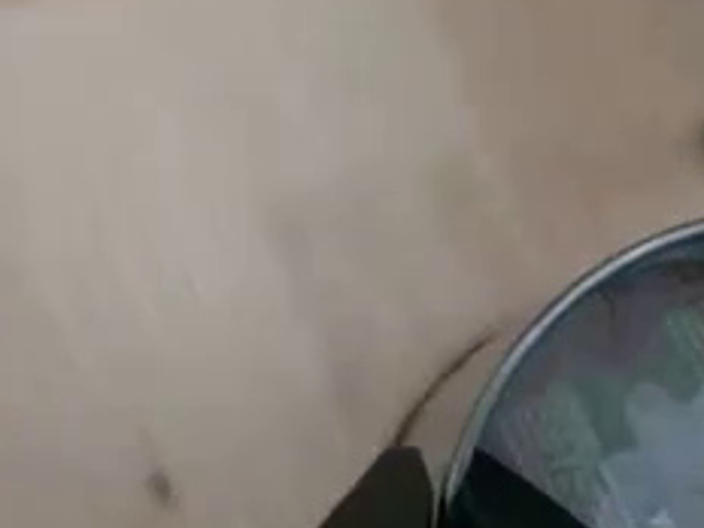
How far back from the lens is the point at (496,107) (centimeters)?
Close to 20.1 centimeters.
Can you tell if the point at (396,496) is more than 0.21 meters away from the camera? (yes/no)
no
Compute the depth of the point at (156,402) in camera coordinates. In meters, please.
Roughly 0.174 meters from the viewpoint.
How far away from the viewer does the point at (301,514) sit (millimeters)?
About 175 millimeters from the camera.
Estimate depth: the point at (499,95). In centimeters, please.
It's 20.2 centimeters away.
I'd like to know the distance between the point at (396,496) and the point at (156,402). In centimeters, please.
I'd say 9.4 centimeters.
